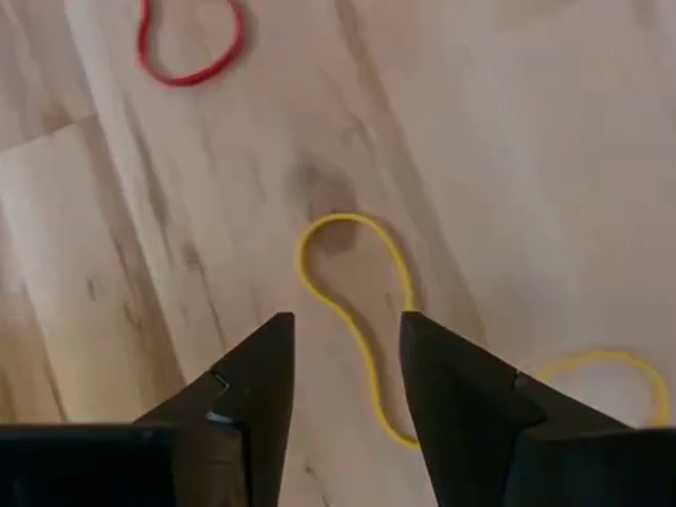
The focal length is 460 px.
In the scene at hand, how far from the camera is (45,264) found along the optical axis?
0.504ft

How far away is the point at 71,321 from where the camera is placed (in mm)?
152

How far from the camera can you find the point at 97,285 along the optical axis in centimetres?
15.3

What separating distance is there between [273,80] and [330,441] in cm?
12.1

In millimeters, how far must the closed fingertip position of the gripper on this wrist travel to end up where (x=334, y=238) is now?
48

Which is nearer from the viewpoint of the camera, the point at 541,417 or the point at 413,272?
the point at 541,417

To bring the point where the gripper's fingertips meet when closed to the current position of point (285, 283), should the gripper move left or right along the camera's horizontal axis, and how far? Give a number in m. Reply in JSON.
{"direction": "left", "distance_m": 0.022}

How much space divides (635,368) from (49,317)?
193mm

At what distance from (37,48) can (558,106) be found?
0.592 feet

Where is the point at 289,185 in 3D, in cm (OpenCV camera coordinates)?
(-1.6, -2.3, 15.1)

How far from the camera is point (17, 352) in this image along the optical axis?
0.501ft

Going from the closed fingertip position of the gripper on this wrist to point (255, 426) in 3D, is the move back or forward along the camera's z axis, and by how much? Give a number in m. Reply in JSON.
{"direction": "back", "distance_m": 0.047}

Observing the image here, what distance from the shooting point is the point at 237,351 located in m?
0.081

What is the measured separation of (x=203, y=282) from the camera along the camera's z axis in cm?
15.1

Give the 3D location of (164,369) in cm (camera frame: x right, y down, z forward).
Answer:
(-5.9, 3.9, 15.0)

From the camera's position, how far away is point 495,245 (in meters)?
0.148

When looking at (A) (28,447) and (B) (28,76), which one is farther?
(B) (28,76)

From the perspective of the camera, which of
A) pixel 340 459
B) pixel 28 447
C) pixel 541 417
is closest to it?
pixel 28 447

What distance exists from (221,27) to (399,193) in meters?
0.084

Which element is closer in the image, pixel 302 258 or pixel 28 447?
pixel 28 447

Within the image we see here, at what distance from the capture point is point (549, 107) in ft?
0.490

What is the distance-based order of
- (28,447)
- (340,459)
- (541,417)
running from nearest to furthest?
(28,447) < (541,417) < (340,459)

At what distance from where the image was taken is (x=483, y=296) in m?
0.147

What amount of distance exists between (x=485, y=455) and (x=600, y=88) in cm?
13.1

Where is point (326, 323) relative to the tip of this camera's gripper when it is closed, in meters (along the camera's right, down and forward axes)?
(-0.009, 0.003, 0.039)

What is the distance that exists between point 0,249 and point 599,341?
0.203 meters

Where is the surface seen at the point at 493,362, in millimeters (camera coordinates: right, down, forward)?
(27, 19, 80)
